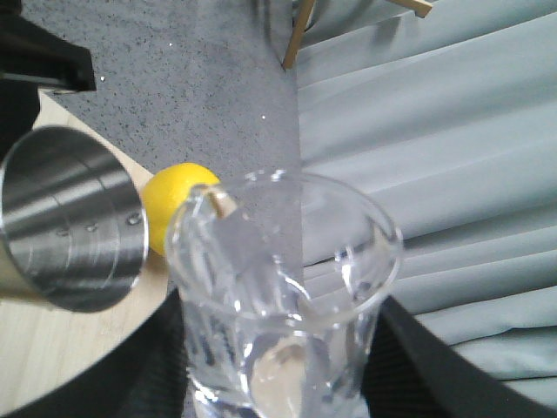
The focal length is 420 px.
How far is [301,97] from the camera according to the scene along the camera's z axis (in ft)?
2.733

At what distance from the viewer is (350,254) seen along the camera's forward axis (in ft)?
0.427

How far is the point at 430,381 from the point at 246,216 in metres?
0.057

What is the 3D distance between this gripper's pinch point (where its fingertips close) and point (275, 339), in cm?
5.3

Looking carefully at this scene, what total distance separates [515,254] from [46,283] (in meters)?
0.539

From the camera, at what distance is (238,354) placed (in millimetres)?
67

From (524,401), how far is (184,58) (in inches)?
19.11

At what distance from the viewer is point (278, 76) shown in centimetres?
76.6

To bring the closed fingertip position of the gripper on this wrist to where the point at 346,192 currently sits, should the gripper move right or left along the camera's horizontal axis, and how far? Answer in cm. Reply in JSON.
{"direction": "right", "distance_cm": 2.5}

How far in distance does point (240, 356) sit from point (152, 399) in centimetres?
2.2

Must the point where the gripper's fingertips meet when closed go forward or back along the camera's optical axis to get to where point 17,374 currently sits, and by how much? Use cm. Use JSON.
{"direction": "forward", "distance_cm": 10.2}

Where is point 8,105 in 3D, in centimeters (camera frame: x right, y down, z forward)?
(-8.2, -2.8, 13.0)

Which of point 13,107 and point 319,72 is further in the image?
point 319,72

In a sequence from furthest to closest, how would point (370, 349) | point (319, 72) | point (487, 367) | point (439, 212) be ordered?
1. point (319, 72)
2. point (439, 212)
3. point (487, 367)
4. point (370, 349)

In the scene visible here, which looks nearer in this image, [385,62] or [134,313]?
[134,313]

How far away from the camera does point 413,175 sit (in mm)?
669

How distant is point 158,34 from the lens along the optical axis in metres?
0.451

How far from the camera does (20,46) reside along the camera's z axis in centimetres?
15.2

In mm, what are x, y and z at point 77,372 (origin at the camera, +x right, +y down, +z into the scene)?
(-118, 100, 249)

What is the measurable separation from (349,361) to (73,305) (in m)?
0.072

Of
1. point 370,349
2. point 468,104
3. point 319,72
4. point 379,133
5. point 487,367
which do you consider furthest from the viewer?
point 319,72

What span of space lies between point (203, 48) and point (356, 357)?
51.1 cm

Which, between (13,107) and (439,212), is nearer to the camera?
(13,107)

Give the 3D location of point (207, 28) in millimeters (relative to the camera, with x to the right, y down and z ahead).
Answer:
(-97, -224, 561)

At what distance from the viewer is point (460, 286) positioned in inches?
21.15

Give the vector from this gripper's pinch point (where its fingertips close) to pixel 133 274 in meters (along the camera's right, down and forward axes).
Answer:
(-0.045, -0.010, 0.010)

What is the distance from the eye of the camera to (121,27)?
0.398 m
